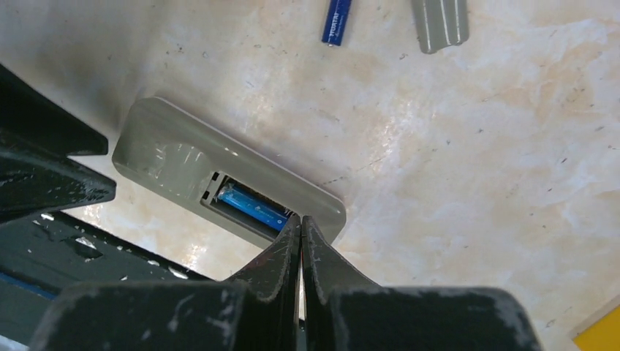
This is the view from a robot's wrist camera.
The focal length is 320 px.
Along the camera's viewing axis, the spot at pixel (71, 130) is 0.155 metres out.
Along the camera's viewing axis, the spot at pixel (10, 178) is 0.124 metres out.
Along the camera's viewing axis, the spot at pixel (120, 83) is 0.174 metres out.
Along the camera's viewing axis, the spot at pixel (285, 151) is 0.185 metres out.
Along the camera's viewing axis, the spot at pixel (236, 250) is 0.210 metres out.
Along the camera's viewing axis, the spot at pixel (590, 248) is 0.200 metres out.
